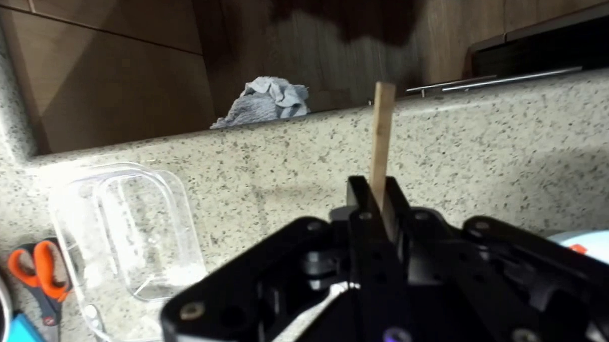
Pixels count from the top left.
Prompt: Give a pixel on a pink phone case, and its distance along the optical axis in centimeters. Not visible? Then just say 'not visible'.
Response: not visible

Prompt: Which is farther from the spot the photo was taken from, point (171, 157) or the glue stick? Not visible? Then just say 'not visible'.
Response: not visible

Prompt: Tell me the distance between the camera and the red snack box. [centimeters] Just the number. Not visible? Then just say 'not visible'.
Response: not visible

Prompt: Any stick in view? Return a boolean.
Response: True

